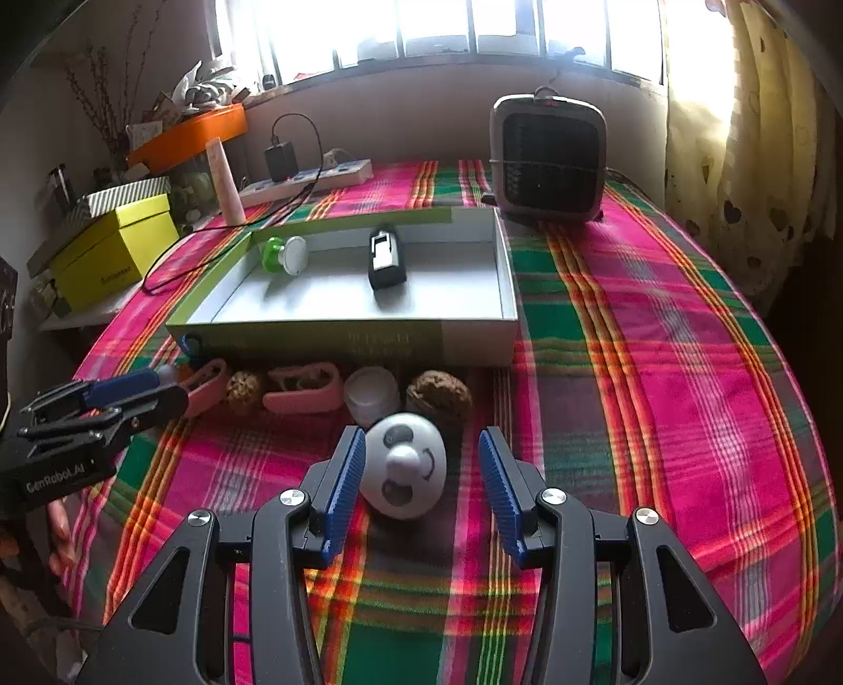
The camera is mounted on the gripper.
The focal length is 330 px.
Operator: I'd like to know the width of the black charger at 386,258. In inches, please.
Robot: 1 inch.
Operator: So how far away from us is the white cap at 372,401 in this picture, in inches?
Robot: 6 inches.
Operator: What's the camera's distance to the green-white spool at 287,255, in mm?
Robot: 252 millimeters.
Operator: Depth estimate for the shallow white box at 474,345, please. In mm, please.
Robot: 165 millimeters.
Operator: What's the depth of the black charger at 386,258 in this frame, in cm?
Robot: 23 centimeters.
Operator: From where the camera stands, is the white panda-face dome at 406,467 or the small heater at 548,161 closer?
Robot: The white panda-face dome.
